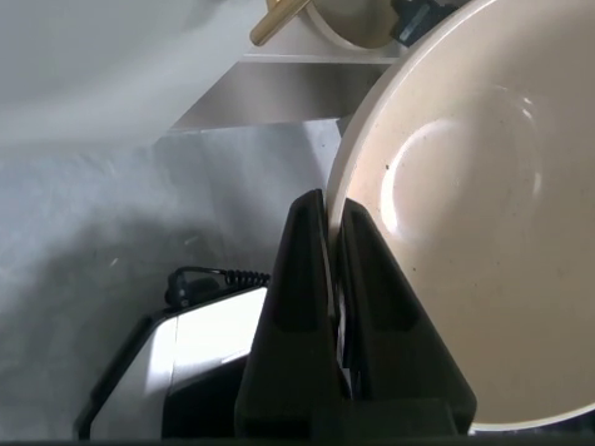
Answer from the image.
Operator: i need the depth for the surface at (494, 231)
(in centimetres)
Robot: Maybe 18.9 cm.
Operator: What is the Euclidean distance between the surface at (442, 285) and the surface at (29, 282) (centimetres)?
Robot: roughly 67.5 cm
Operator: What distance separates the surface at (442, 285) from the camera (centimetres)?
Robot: Approximately 18.5 cm.
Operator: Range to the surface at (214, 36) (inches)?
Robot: About 11.7 in from the camera.
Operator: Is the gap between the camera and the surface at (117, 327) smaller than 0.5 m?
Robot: No.
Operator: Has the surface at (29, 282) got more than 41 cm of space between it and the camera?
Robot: Yes.
